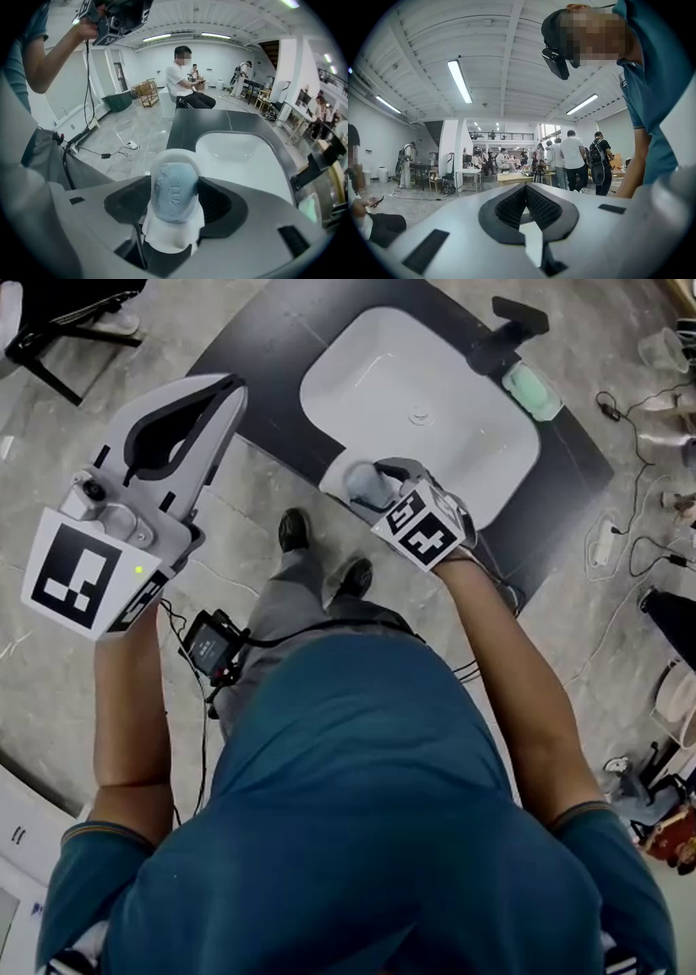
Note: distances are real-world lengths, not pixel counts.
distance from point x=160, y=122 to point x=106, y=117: 2.11 m.
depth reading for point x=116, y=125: 1.77 m.
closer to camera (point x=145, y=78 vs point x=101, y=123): Point x=101, y=123.
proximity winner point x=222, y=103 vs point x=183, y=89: Point x=183, y=89.
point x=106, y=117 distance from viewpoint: 2.25 m.
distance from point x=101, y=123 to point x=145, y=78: 3.95 m.
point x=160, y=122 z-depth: 1.68 m.
